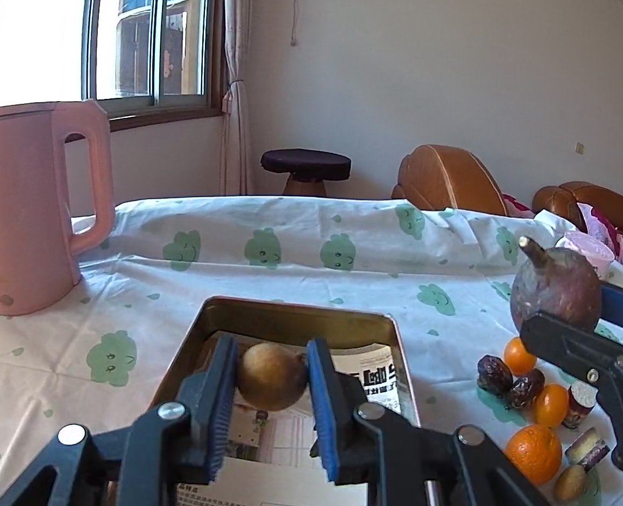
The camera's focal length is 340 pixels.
depth of the spot at pixel [340, 32]: 2.11 m
the spot at pixel [324, 87] compared to the spot at pixel [99, 349], nearer: the spot at pixel [99, 349]
the spot at pixel [524, 127] z-depth: 2.14 m
the spot at pixel [368, 145] distance from lens: 2.43 m
sensor-to-spot at pixel [106, 406] distance: 0.18 m
sensor-to-spot at pixel [409, 211] distance: 0.47 m
